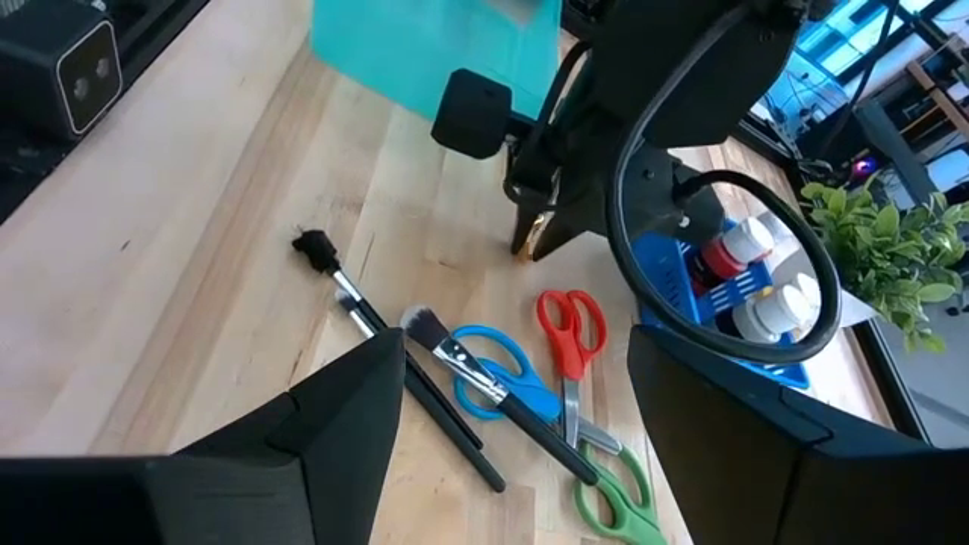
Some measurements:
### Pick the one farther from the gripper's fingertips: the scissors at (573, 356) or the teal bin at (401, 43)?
the teal bin

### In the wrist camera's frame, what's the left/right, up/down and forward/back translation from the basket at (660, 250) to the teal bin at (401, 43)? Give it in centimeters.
19.4 cm to the left / 14.0 cm up / 4.8 cm back

